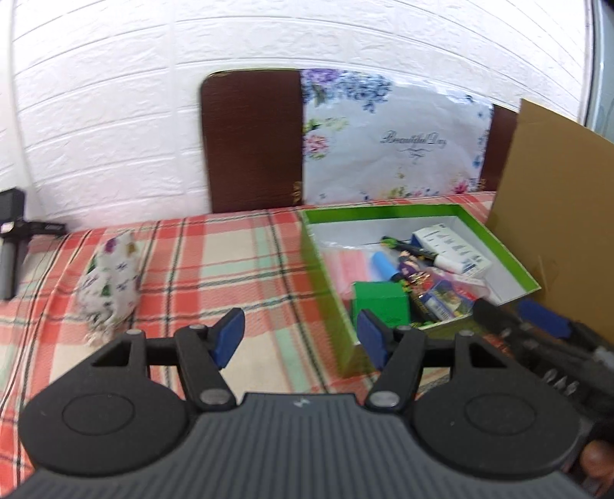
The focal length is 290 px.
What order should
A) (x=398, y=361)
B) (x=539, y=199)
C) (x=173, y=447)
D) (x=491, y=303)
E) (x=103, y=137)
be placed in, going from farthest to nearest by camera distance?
(x=103, y=137), (x=539, y=199), (x=491, y=303), (x=398, y=361), (x=173, y=447)

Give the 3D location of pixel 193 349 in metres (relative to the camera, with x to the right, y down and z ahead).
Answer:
(-0.033, 0.032, 0.081)

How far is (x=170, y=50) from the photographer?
0.34 meters

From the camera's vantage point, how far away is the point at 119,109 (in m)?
0.36

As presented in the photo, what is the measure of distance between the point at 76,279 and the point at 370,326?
1.374 feet

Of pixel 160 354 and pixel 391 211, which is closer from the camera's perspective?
pixel 160 354

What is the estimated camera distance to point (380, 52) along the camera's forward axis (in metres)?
0.42

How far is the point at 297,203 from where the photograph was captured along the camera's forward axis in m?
0.54

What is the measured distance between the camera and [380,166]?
1.756ft

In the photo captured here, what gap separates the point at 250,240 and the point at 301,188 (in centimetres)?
15.3

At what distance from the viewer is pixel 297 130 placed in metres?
0.45

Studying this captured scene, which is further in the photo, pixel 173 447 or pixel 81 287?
pixel 81 287

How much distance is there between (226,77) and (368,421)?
465 mm

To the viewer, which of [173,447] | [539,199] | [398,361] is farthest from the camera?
[539,199]

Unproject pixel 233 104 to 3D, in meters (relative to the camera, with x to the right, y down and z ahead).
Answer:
(-0.104, -0.226, 0.408)

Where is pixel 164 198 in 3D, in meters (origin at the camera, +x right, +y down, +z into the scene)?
(-0.246, -0.089, 0.480)

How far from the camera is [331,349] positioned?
28.5 centimetres

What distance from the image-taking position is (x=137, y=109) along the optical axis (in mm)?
375

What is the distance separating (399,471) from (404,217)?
41.2 cm

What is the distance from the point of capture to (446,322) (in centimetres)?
23.3

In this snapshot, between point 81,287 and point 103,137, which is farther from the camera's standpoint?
point 103,137

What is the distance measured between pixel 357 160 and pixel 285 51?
0.24 m

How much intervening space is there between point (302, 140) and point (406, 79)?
244mm
